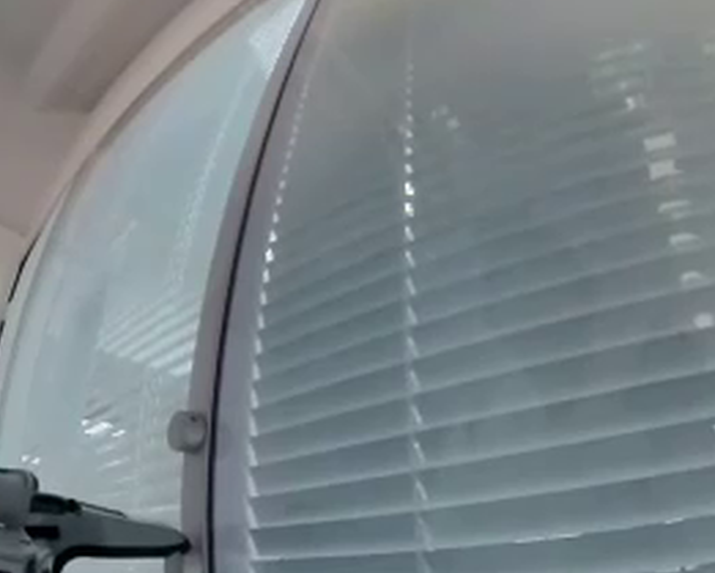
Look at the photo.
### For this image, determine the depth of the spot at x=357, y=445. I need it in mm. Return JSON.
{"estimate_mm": 246}

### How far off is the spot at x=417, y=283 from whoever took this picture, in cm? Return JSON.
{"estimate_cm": 27.5}

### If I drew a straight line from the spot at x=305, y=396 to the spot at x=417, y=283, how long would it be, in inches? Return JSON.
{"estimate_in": 4.3}

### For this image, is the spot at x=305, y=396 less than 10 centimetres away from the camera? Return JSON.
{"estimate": false}

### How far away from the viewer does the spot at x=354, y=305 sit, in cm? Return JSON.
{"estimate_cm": 30.2}

